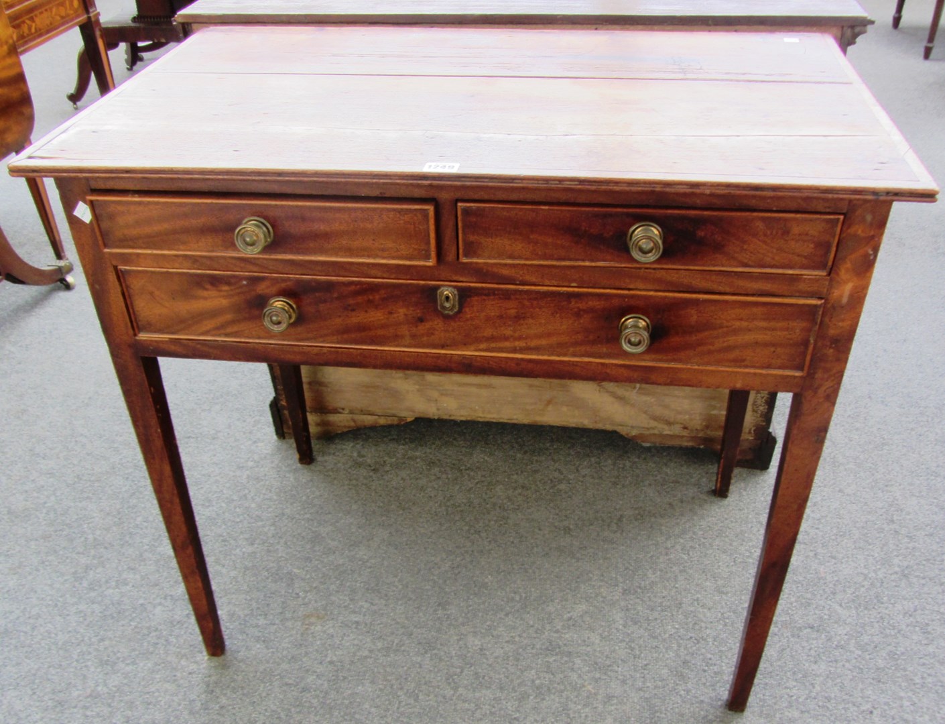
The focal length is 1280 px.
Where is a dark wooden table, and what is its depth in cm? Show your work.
Location: (486, 226)
Edge pixels: (11, 166), (930, 200)
Apparent size = sqrt((930 - 11)^2 + (200 - 166)^2) = 920 px
Real size ≈ 98.1 cm
Distance = focal length * real size / apparent size = 1280 * 98.1 / 920 = 136.5 cm
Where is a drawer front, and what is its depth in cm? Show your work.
Location: (476, 320)
Edge pixels: (131, 302), (807, 334)
Apparent size = sqrt((807 - 131)^2 + (334 - 302)^2) = 677 px
Real size ≈ 73.0 cm
Distance = focal length * real size / apparent size = 1280 * 73.0 / 677 = 138.0 cm
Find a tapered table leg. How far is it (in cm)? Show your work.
Location: (808, 432)
Edge pixels: (732, 708), (868, 205)
Apparent size = sqrt((868 - 732)^2 + (708 - 205)^2) = 521 px
Real size ≈ 56.1 cm
Distance = focal length * real size / apparent size = 1280 * 56.1 / 521 = 137.8 cm
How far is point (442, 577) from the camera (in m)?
1.818
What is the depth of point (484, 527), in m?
1.906
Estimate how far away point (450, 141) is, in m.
1.341
